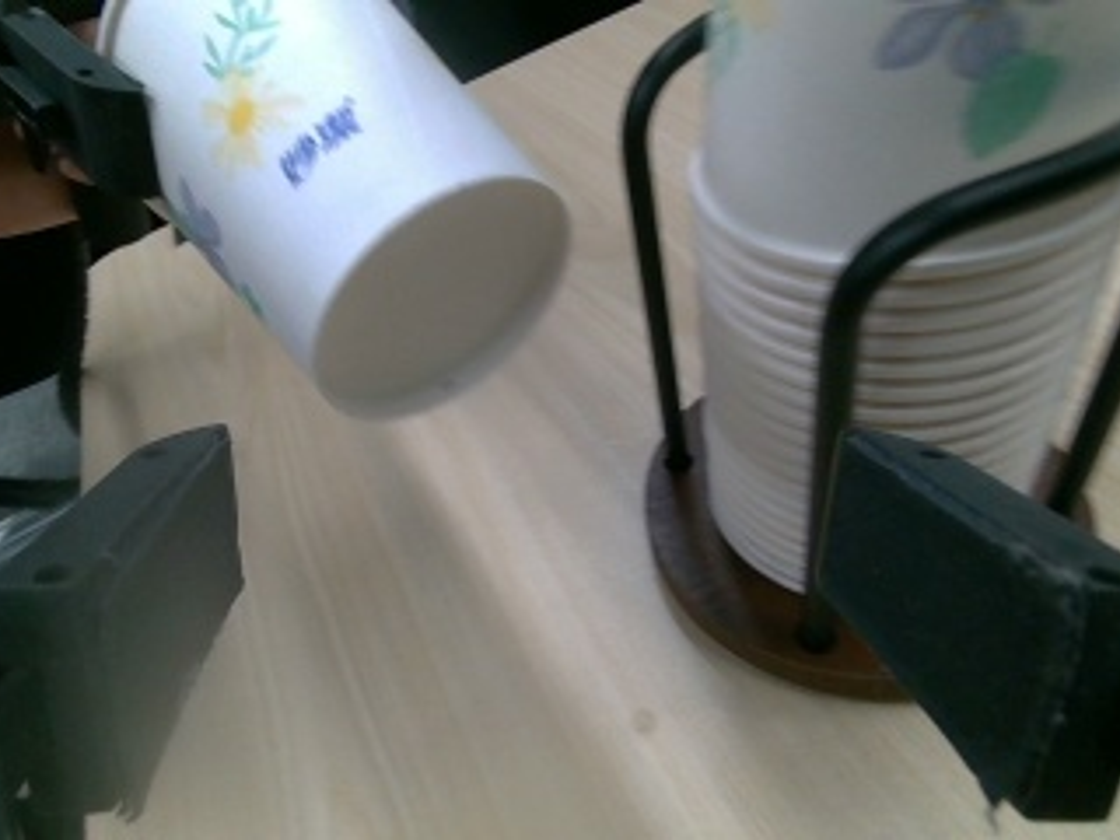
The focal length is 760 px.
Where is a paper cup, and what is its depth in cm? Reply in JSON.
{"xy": [362, 201], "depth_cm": 11.4}
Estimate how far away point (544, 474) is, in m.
0.253
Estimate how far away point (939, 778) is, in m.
0.164
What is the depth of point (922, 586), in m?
0.077
